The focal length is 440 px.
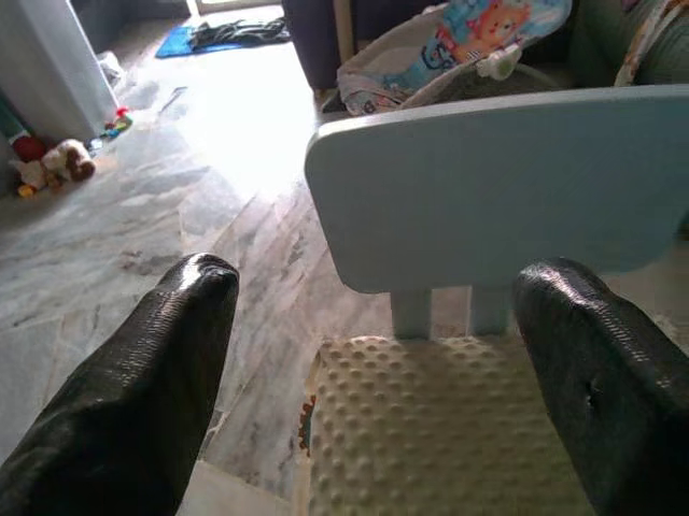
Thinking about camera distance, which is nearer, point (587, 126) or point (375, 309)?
point (587, 126)

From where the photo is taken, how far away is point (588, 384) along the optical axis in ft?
0.24

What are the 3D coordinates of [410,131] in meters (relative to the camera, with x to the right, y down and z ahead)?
(0.053, -0.109, 0.376)

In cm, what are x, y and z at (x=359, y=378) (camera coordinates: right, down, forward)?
(1.1, 12.9, 47.4)

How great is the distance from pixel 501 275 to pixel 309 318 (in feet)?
2.07

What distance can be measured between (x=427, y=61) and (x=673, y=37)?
640 mm

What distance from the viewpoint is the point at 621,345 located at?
6.7 centimetres

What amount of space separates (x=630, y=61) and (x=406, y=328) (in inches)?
38.50

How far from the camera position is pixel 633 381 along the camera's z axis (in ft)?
0.20

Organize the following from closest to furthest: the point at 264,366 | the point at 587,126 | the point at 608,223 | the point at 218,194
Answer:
1. the point at 587,126
2. the point at 608,223
3. the point at 264,366
4. the point at 218,194

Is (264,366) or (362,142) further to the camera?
(264,366)

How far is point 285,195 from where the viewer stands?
4.400 ft

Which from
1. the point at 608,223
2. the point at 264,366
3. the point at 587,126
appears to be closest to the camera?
the point at 587,126

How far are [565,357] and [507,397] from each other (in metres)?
0.40

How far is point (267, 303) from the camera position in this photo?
1.08m

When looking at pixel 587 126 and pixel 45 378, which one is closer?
pixel 587 126

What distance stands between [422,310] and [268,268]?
0.71 m

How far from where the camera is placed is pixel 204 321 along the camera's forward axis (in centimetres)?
8.1

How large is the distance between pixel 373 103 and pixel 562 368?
47.67 inches

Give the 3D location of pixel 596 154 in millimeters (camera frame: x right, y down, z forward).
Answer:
(220, -93, 389)

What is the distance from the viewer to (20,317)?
44.74 inches

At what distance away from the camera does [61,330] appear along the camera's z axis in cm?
109.3

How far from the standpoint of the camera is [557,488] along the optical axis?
382 millimetres
